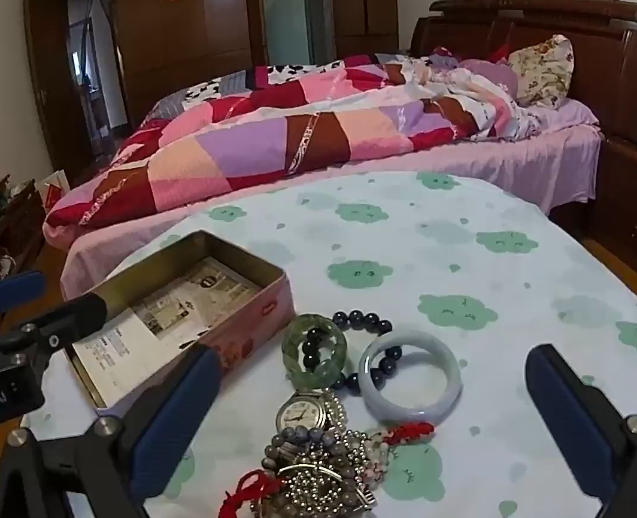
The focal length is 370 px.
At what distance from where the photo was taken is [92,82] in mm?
3573

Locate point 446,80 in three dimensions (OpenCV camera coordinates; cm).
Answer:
(50.4, -72.9, 130.2)

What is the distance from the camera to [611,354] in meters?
0.21

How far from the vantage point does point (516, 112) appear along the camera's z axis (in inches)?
41.89

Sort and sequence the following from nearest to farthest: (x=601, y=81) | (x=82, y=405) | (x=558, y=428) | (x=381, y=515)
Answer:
(x=558, y=428) < (x=381, y=515) < (x=82, y=405) < (x=601, y=81)

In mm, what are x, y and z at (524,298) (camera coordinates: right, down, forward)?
(183, 38, 292)

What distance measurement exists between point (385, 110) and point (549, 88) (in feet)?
2.49

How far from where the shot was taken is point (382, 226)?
42.7cm

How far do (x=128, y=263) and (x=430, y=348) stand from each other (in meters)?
0.37

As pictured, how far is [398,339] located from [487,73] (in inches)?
57.92

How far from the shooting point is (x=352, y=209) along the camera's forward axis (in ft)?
1.53

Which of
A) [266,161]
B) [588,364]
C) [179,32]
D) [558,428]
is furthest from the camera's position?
[179,32]

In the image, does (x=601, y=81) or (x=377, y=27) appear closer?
(x=601, y=81)

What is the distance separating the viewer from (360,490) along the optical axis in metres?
0.18

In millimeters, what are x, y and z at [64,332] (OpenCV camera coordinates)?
(-112, 32, 130)

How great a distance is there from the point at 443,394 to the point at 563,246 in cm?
23.5

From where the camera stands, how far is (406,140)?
1.03 m

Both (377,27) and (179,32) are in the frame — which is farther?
(377,27)

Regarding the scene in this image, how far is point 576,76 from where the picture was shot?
3.800 ft

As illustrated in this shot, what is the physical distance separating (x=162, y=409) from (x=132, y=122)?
3.51 meters

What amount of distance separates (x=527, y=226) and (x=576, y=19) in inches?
63.04

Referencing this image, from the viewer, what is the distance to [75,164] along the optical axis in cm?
308.2

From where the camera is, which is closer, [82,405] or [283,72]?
[82,405]
